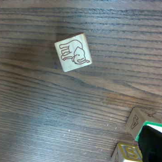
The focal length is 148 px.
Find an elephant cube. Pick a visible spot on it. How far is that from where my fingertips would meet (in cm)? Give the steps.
Where the fingertips would meet: at (58, 133), depth ≈ 9.5 cm
Elephant cube: at (73, 53), depth ≈ 13.9 cm
Ahead = object depth - fingertip depth = 13.9 - 9.5 = 4.4 cm
Right of the fingertips ≈ 1.3 cm
Down from the fingertips ≈ -6.1 cm
Total distance = √(ahead² + right² + down²) = √(4.4² + 1.3² + (-6.1)²) = 7.6 cm
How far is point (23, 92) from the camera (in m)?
0.19
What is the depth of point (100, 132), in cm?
20.6
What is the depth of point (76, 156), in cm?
22.2
